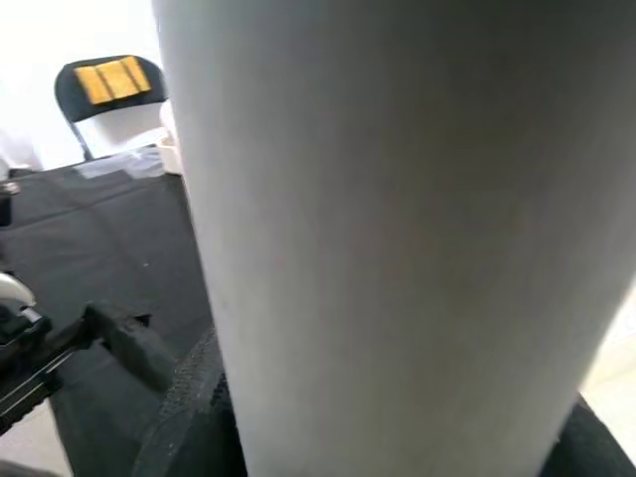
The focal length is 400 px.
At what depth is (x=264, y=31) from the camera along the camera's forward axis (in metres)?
0.039

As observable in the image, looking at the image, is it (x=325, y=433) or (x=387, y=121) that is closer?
(x=387, y=121)

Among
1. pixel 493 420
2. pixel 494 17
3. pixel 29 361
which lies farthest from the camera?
pixel 29 361

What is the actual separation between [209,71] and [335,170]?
17 mm

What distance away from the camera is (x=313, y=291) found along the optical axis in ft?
0.160

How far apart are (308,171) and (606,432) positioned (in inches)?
2.45

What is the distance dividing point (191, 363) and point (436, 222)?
49mm

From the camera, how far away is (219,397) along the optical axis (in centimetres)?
6.5

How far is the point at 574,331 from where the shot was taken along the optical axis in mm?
52

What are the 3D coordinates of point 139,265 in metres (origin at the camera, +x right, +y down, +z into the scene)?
(-0.217, 0.039, 0.488)

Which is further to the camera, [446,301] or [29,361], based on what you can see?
[29,361]

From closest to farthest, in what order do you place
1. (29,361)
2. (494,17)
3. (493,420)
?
1. (494,17)
2. (493,420)
3. (29,361)

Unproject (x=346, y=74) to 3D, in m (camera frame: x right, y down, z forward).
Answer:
(0.003, -0.015, 0.039)

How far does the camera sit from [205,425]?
6.2cm

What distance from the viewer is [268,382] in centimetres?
5.8

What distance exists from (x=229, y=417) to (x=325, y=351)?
0.025m

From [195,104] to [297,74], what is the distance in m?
0.013

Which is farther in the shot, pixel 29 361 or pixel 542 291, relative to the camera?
pixel 29 361

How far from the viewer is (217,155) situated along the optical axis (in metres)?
0.046

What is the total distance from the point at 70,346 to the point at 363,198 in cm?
25.4

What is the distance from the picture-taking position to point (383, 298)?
0.156 ft

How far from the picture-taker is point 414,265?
0.149ft

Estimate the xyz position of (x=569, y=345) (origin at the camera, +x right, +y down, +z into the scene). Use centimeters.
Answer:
(3.4, 1.5, 5.4)
